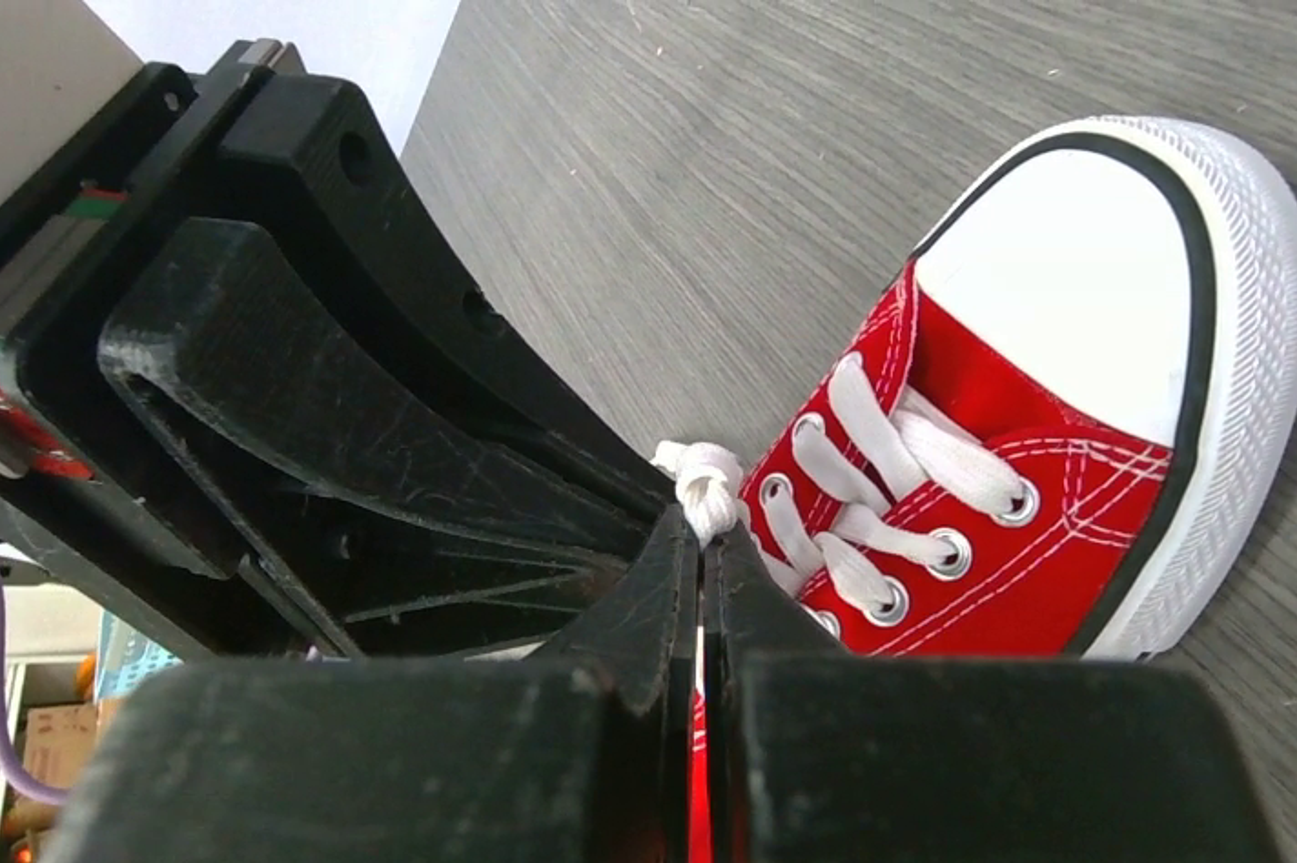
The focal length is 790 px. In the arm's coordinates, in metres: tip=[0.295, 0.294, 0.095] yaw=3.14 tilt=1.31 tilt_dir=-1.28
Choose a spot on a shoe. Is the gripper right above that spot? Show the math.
Shoe: at (1006, 483)
Going straight down, the gripper lands at: (702, 528)
Error right in the picture ~ 0.043 m
Error up in the picture ~ 0.007 m
Picture right, in the arm's axes = (cos(yaw), sin(yaw)) = (cos(3.14), sin(3.14)) = (-1.000, 0.002)
Picture up, in the arm's axes = (-sin(yaw), cos(yaw)) = (-0.002, -1.000)
Move = error right * picture right + error up * picture up = 0.043 * (-1.000, 0.002) + 0.007 * (-0.002, -1.000) = (-0.043, -0.007) m
Target = tip + move = (0.295, 0.294) + (-0.043, -0.007) = (0.252, 0.287) m
Distance to move = sqrt((-0.043)**2 + (-0.007)**2) = 0.044 m
Lined up (within 0.02 m)? 0.044 >= 0.02, so no
